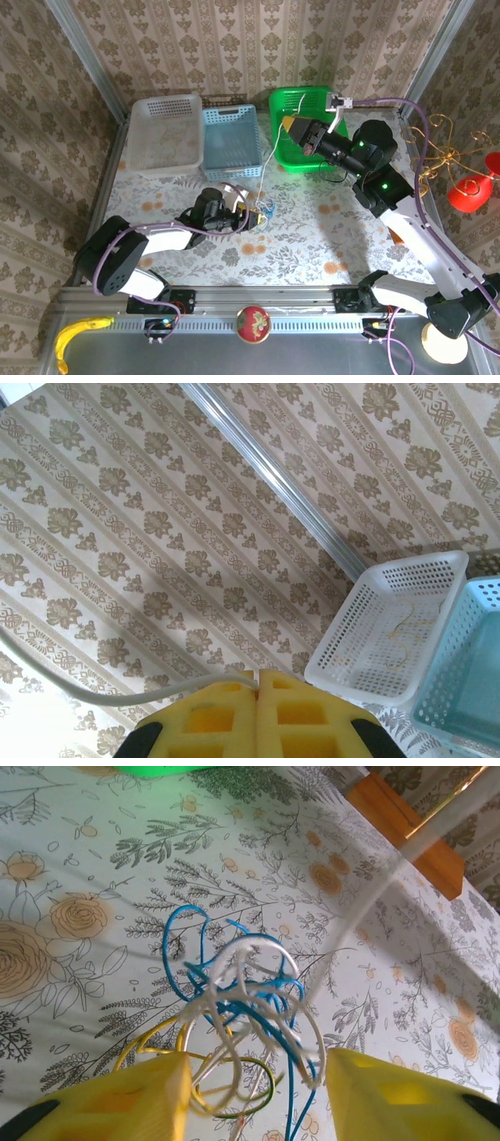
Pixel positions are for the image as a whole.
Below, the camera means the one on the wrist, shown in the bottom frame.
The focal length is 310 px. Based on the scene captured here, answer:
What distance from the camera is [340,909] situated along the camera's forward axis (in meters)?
0.29

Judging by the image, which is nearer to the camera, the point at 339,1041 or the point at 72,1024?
the point at 72,1024

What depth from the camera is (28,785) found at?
0.18 meters

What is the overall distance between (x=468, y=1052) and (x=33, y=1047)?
337 mm

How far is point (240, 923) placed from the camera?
0.713 ft

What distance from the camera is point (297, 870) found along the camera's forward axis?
282 millimetres

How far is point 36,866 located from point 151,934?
71 millimetres

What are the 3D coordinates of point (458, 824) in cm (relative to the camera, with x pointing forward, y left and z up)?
(54.3, -37.2, 23.3)

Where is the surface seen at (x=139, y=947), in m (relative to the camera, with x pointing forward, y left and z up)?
(0.172, 0.064, 0.004)

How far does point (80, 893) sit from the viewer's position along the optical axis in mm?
169

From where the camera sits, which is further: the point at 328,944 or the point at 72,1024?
the point at 328,944

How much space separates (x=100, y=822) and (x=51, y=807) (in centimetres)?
2.8

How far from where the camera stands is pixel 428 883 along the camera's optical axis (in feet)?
1.39

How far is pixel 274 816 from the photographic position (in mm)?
308

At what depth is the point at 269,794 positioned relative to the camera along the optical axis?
0.32 meters

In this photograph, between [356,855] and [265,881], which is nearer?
[265,881]

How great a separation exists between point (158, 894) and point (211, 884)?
0.04 metres

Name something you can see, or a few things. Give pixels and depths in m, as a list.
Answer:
- flowered table (94, 859): 0.183 m
